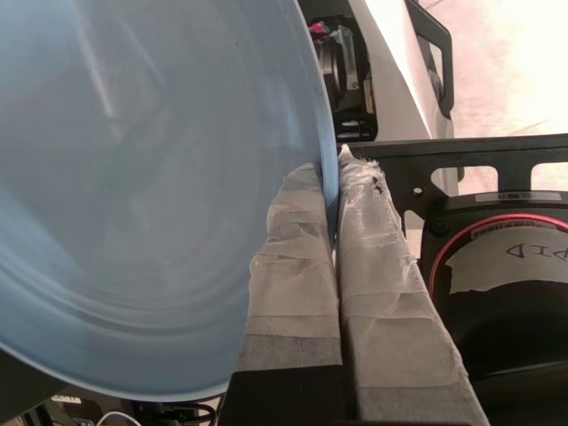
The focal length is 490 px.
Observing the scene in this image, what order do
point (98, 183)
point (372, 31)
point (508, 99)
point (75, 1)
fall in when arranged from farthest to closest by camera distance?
point (508, 99)
point (372, 31)
point (98, 183)
point (75, 1)

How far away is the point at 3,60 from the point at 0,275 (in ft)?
0.29

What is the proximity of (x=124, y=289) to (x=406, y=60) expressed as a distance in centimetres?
72.8

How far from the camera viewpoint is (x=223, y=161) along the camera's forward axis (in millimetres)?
171

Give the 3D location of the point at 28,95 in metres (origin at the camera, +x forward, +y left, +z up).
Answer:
(0.188, 0.098, 0.045)

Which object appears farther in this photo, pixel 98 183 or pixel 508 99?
pixel 508 99

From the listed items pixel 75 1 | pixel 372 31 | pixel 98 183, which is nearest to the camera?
pixel 75 1

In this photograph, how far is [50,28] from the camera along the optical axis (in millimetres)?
173

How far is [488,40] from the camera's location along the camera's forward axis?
0.97m

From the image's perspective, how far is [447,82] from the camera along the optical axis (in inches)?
33.03

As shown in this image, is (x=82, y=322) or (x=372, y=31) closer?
(x=82, y=322)

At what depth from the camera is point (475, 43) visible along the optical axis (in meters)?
0.98

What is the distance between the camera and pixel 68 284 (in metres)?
0.21

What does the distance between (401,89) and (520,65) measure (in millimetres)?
332

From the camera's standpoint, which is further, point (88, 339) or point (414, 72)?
point (414, 72)

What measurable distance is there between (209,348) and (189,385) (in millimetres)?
15

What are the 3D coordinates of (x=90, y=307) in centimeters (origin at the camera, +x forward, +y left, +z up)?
(21.0, 8.3, -4.0)

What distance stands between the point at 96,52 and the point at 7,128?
0.05m

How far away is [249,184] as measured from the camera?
0.550ft

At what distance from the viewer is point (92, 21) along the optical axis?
0.17 m

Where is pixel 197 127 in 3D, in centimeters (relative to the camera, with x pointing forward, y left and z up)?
(17.1, 3.0, 3.0)

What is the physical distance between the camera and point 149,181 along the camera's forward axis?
0.632ft

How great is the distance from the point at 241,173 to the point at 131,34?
0.194 feet
